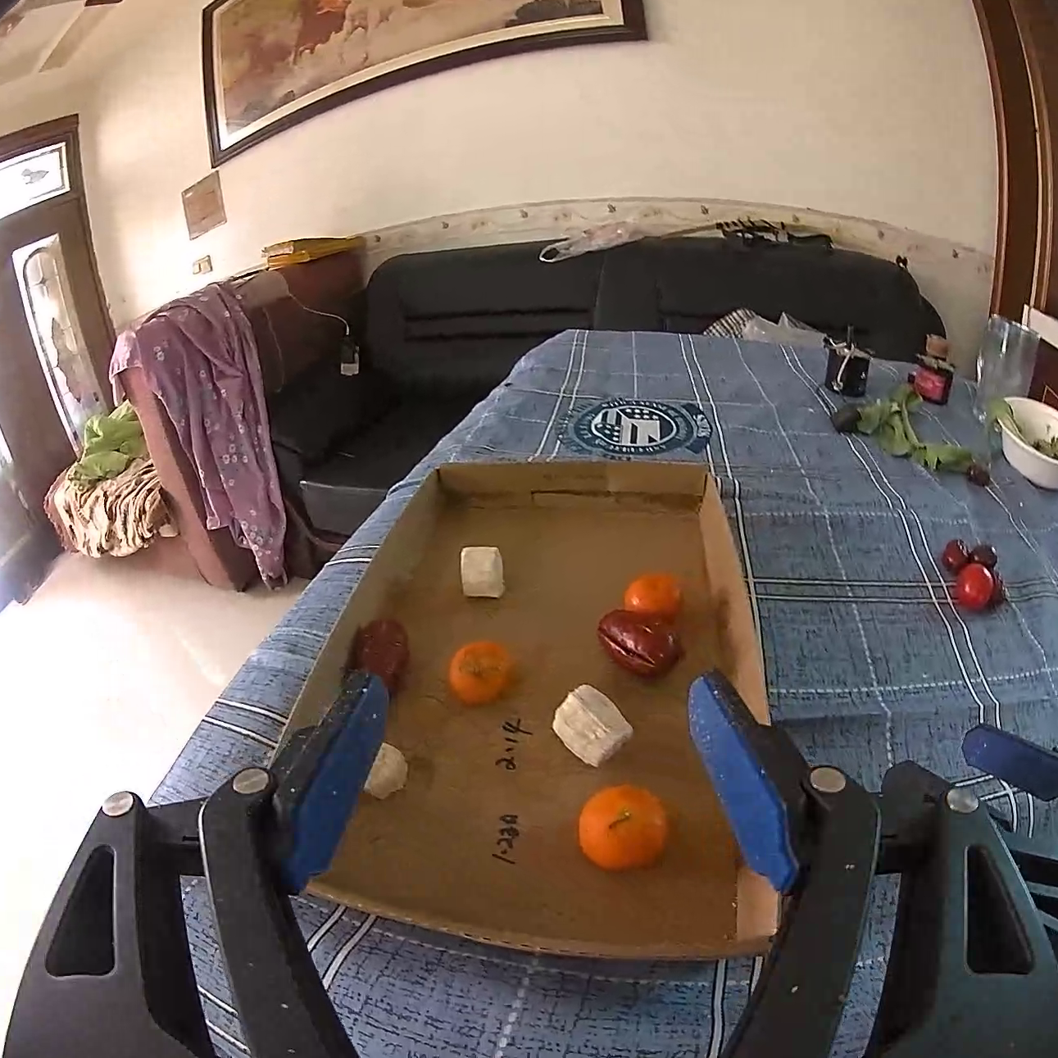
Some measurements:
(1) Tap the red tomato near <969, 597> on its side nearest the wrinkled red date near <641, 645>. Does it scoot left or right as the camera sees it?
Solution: right
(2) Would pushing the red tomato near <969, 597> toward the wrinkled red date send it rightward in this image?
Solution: no
